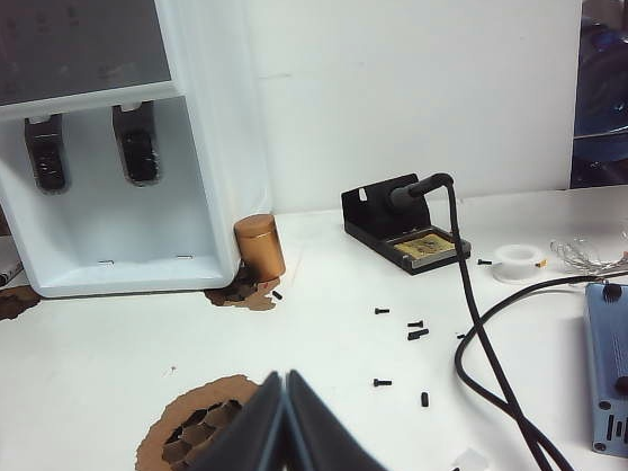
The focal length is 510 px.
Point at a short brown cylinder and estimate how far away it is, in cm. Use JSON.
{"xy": [257, 231], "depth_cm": 55.2}
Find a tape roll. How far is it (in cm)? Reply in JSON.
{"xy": [517, 263], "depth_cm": 48.5}
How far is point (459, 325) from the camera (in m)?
0.438
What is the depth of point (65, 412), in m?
0.410
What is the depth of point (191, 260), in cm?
60.1
